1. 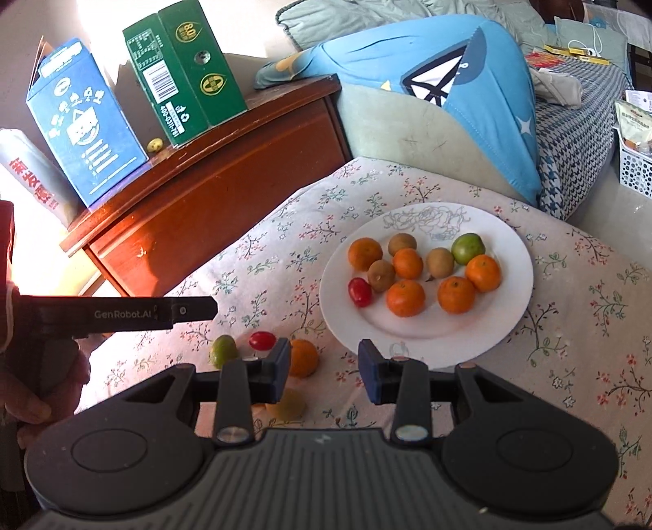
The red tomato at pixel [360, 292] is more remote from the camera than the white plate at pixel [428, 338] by 1.8 inches.
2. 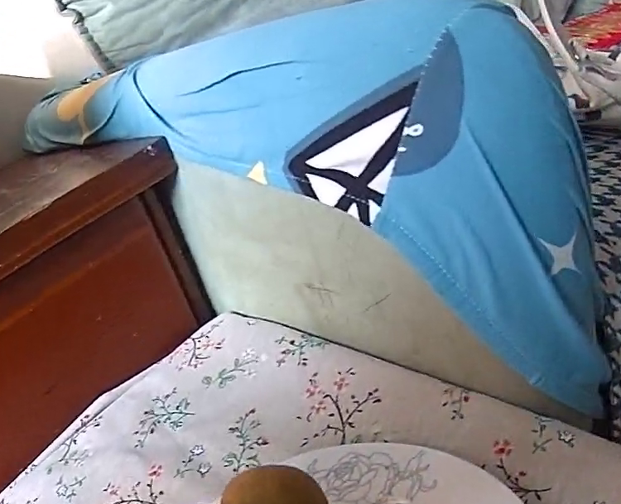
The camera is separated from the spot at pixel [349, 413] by 14.1 inches.
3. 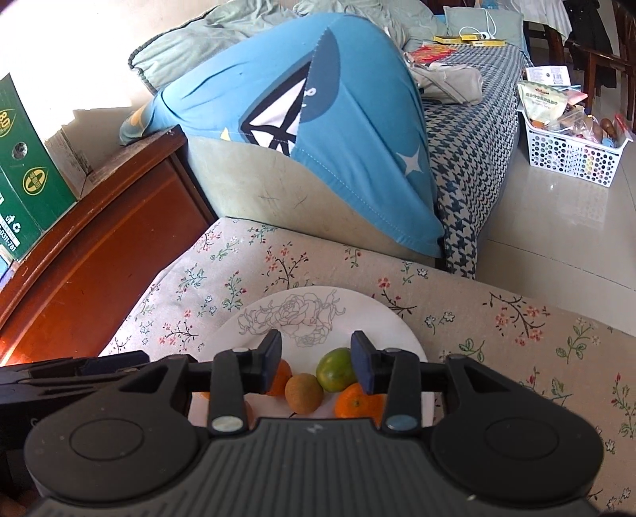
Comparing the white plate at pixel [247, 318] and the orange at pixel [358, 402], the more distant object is the white plate.
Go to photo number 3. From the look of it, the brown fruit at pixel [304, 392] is 7.3 inches from the camera.
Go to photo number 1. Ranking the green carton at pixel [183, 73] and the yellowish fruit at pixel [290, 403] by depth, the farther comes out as the green carton.
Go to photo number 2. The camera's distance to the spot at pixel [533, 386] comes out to 12.3 inches.
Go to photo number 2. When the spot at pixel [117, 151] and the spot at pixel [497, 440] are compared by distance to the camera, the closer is the spot at pixel [497, 440].
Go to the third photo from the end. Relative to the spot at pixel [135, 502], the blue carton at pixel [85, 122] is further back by 11.4 inches.
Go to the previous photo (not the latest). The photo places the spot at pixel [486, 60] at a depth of 10.1 inches.
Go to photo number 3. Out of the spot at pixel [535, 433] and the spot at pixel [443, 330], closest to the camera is the spot at pixel [535, 433].
